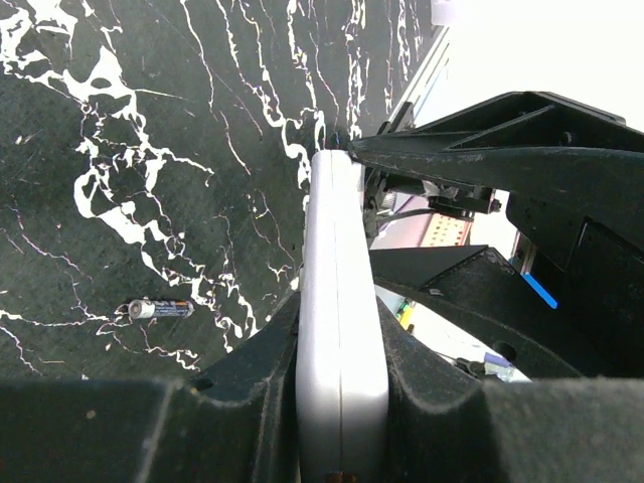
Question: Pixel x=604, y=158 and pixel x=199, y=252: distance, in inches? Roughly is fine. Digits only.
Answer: 9

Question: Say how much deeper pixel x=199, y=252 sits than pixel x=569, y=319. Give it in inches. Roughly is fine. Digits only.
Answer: 5

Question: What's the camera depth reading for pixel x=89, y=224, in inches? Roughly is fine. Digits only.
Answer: 8

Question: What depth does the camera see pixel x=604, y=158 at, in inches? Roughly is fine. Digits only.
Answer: 5

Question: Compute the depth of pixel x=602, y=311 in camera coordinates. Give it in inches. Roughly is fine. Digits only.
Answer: 6

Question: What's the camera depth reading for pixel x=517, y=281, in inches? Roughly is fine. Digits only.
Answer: 7

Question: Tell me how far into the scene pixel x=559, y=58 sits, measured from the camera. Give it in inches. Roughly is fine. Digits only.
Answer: 25

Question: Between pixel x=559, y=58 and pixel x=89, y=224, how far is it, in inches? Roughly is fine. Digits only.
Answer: 27

